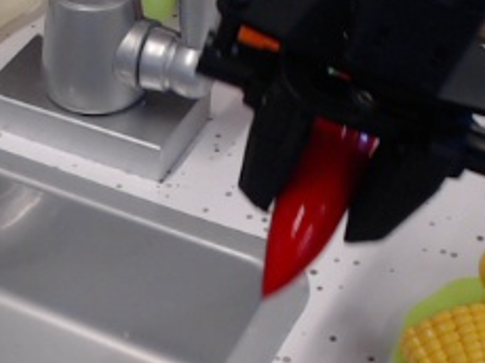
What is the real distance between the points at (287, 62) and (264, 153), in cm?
3.0
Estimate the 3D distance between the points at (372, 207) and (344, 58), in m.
0.059
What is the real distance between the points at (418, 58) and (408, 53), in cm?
0.3
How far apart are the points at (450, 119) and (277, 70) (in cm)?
5.1
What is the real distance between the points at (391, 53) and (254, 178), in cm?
6.4
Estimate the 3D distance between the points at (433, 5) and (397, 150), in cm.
6.6
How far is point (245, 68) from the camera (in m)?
0.369
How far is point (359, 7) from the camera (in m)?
0.353
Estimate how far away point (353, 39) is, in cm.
34.6
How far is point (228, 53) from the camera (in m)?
0.368
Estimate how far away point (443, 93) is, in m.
0.354
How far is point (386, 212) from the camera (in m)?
0.389
